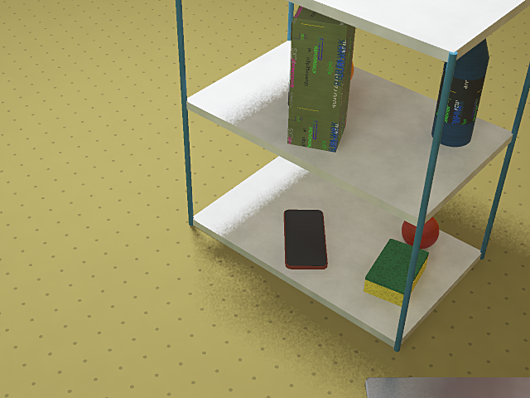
**Quick one: the phone at (305, 240) or the box at (319, 80), which is farther out from the camera?**
The phone is more distant.

**What distance is the spot at pixel (409, 193) from the camera at?**
I'd estimate 1.09 metres.

**Estimate depth: the sponge at (393, 272).**
Roughly 1.27 metres from the viewpoint.

**Is the spot at pixel (319, 146) set back farther from the camera than the spot at pixel (282, 39)?**
No.

**Depth of the spot at pixel (467, 151) from the viewer?**
The depth is 1.17 metres.

**Okay, the spot at pixel (112, 322) versus the spot at pixel (292, 50): which one's closer to the camera?**
The spot at pixel (292, 50), by the look of it.

**Find out if the spot at pixel (432, 289) is farther than 3 metres from the camera**
No.

